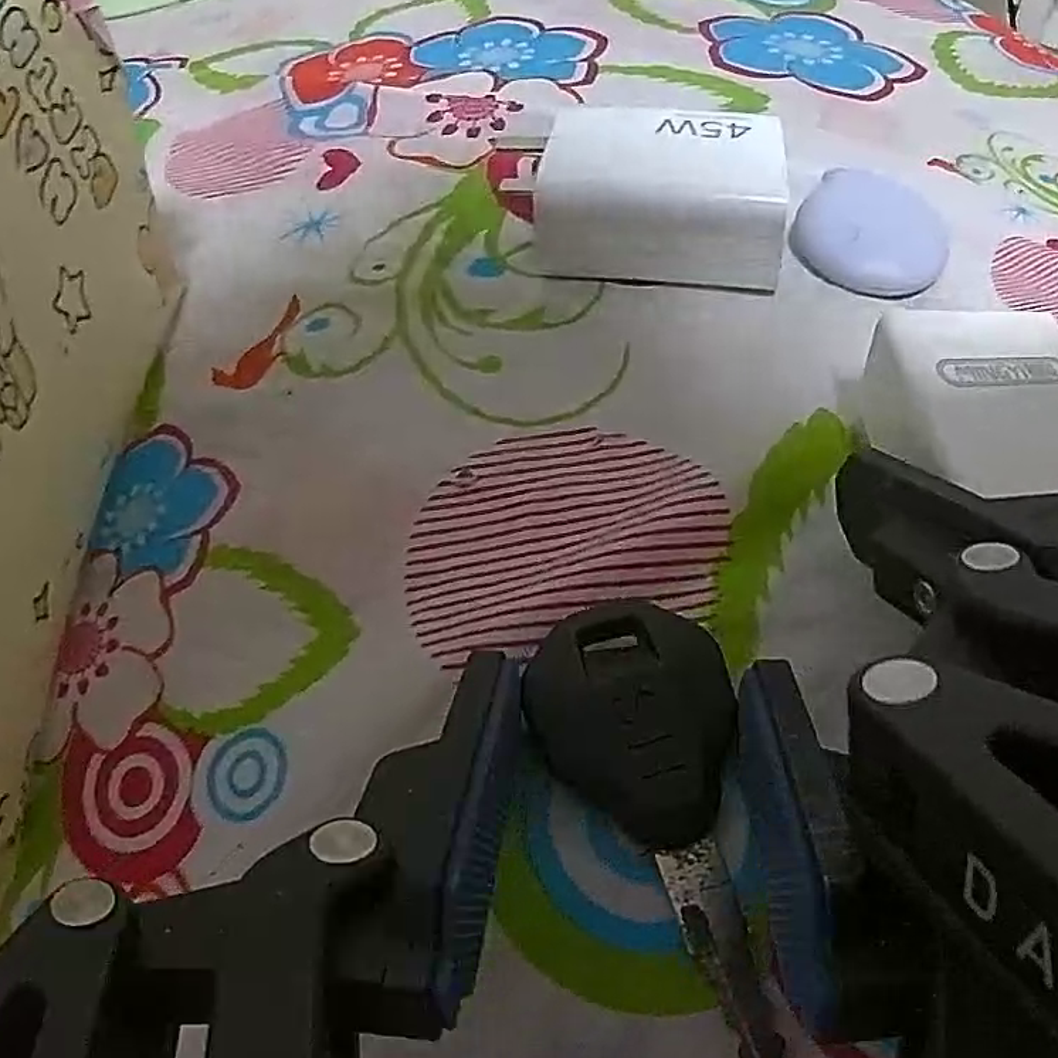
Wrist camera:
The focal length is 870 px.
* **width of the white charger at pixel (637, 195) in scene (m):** 0.055
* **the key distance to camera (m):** 0.121
